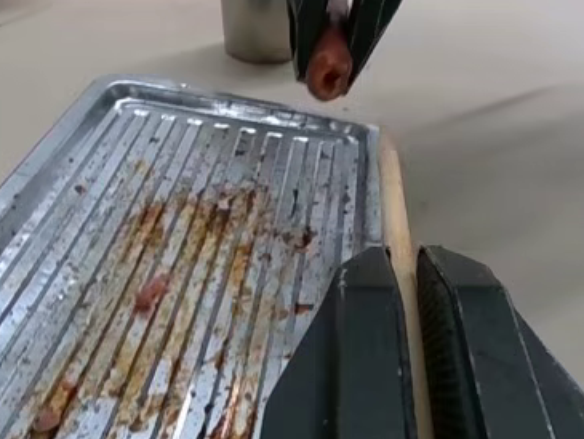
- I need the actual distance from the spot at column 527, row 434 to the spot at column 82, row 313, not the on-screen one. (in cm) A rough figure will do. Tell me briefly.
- Close to 17 cm.
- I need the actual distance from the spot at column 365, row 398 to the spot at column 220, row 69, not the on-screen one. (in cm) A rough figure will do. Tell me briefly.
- Close to 33 cm.
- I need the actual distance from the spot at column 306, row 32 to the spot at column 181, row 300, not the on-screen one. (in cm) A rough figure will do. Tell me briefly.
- Close to 9 cm.
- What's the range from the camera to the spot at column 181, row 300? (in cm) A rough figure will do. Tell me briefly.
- Close to 21 cm.
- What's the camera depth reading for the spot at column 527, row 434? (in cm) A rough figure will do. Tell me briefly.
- Its depth is about 6 cm.
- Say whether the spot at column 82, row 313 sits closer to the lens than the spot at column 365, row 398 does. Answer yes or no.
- No
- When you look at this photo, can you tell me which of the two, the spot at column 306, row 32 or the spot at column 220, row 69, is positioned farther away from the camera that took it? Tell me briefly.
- The farther one is the spot at column 220, row 69.
